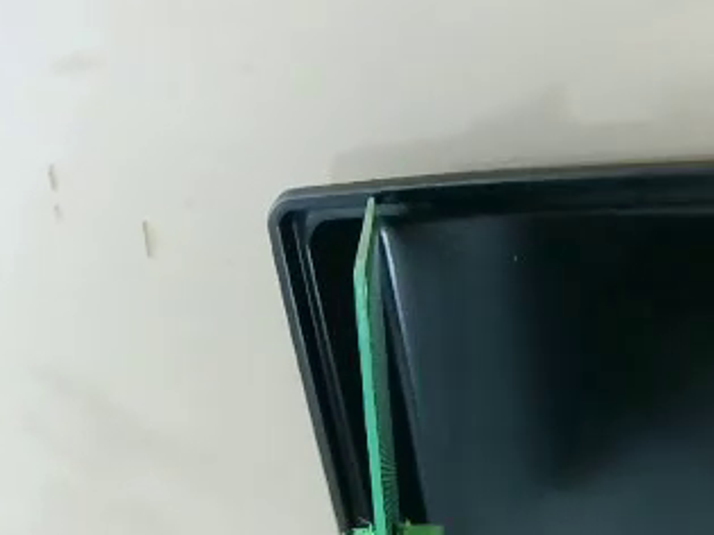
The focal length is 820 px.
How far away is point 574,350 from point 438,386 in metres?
0.040

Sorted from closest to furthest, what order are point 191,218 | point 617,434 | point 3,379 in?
point 617,434 < point 191,218 < point 3,379

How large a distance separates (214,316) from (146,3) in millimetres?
108

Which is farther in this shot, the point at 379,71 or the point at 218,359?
the point at 218,359

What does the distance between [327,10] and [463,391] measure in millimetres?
108

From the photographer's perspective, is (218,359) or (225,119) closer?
(225,119)

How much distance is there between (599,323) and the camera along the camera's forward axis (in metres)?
0.174

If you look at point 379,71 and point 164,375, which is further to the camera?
point 164,375

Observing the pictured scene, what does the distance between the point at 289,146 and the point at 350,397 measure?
7.5 cm

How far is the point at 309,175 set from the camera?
9.35 inches

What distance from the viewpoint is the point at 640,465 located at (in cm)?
17.9

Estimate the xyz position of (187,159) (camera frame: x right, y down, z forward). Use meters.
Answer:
(-0.055, -0.036, 0.265)

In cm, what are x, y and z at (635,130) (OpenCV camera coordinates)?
(6.2, -3.2, 17.9)

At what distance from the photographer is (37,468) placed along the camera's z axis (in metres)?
0.395

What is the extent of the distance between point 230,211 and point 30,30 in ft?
0.402

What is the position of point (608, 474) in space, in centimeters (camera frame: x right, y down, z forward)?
(6.0, 4.9, 18.6)

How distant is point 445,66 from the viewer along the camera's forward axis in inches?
7.98

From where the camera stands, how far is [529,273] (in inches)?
7.13

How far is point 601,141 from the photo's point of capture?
184 mm

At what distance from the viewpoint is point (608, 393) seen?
17.8cm

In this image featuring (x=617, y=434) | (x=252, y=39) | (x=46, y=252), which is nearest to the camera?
(x=617, y=434)

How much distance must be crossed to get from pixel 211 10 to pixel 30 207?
0.446ft

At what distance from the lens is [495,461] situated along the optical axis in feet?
0.672
